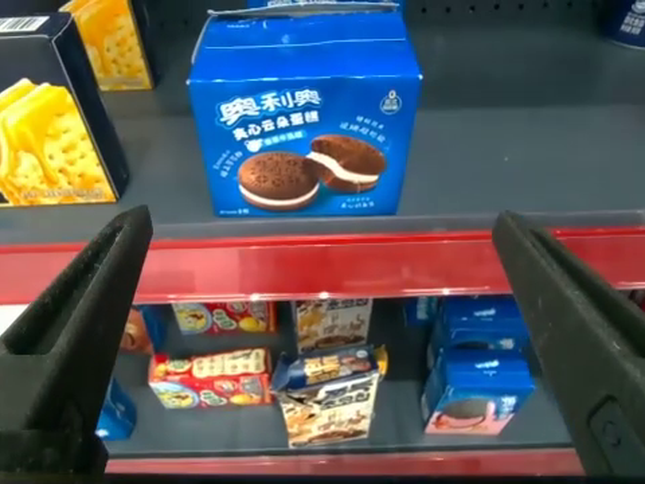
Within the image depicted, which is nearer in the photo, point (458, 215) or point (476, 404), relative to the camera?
point (458, 215)

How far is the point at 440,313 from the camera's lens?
589 millimetres

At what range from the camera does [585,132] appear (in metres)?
0.344

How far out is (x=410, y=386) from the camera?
2.071 feet

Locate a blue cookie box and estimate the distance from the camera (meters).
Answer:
(307, 114), 0.239 meters

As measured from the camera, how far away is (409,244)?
11.08 inches

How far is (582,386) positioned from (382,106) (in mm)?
178

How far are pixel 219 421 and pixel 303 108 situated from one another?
1.579 feet

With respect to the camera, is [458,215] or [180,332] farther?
[180,332]

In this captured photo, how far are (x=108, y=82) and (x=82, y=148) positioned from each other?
159 mm

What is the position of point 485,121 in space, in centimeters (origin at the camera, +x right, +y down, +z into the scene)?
(12.7, -9.4, 35.4)

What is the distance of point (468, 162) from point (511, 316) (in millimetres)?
285

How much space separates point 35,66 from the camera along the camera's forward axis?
22.1 cm

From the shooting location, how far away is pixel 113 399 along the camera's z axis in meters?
0.533

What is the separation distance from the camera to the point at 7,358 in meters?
0.072

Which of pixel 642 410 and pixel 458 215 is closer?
pixel 642 410

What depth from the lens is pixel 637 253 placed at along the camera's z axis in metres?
0.290

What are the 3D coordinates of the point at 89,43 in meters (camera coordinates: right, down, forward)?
(-0.200, -0.170, 0.362)
